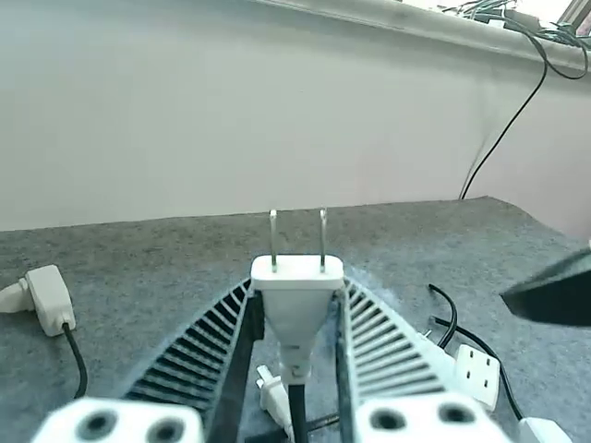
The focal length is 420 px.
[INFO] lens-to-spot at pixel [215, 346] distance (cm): 10
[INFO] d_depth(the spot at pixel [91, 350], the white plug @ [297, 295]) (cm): 16
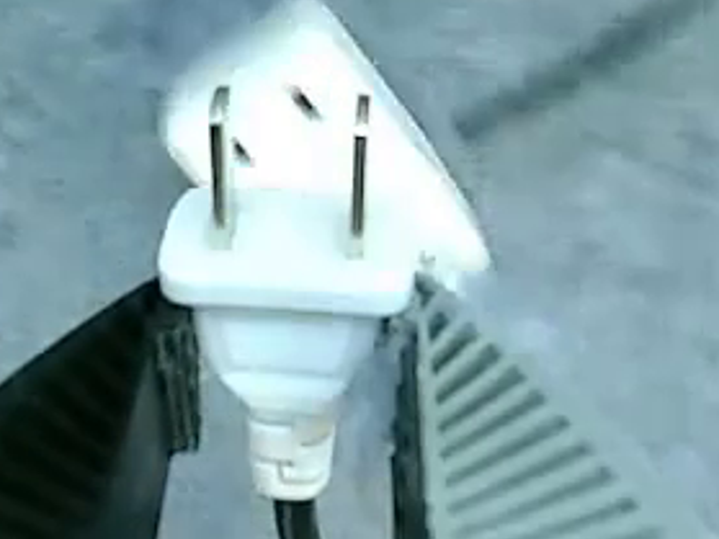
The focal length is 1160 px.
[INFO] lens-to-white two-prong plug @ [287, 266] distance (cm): 12
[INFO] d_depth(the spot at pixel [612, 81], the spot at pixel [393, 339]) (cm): 7
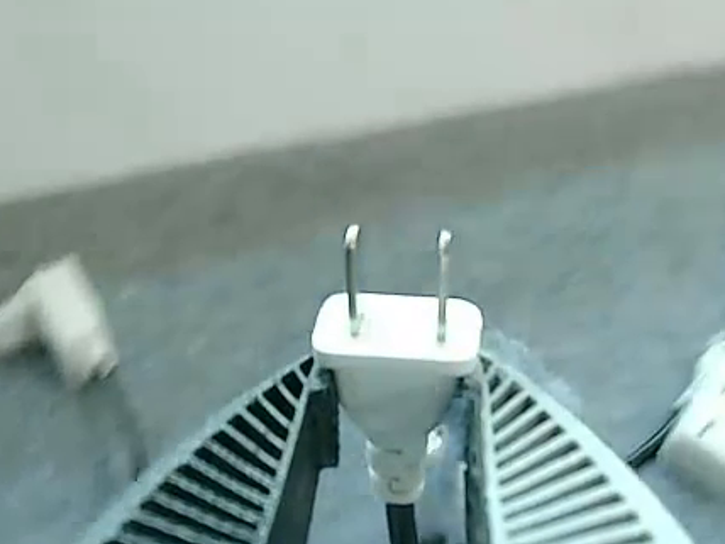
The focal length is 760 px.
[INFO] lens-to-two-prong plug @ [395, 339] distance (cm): 12
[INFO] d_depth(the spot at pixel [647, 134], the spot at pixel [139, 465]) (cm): 21
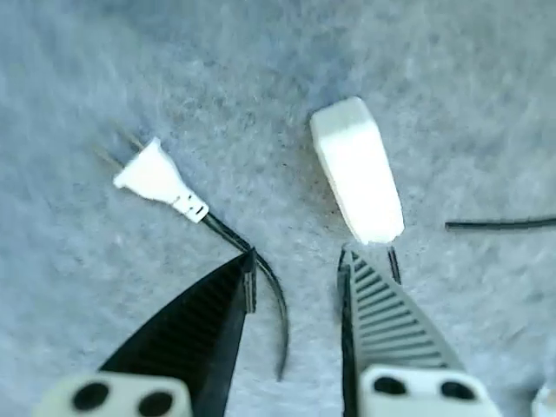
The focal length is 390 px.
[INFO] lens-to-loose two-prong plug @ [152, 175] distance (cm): 16
